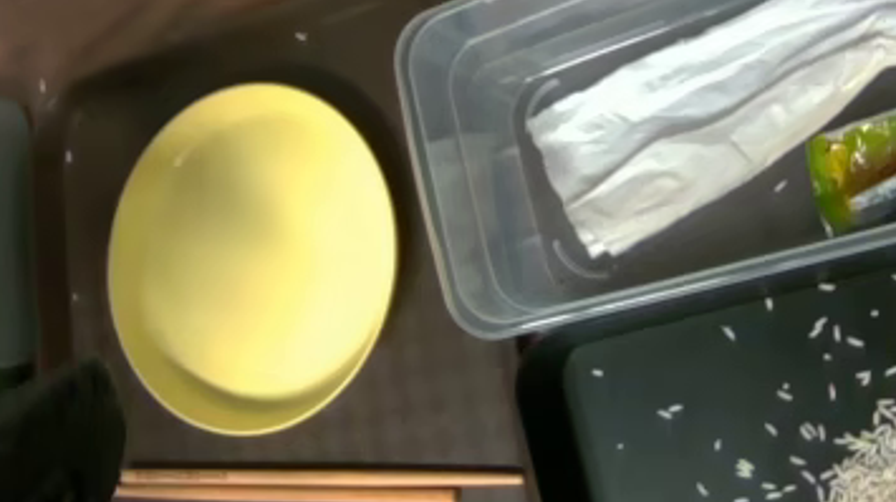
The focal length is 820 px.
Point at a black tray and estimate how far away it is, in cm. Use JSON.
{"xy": [642, 361], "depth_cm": 37.8}
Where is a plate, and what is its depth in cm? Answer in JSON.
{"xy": [256, 240], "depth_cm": 45.8}
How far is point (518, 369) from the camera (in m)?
0.394
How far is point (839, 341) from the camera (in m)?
0.350
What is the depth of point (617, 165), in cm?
37.8
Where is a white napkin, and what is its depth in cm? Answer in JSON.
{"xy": [654, 140], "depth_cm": 37.5}
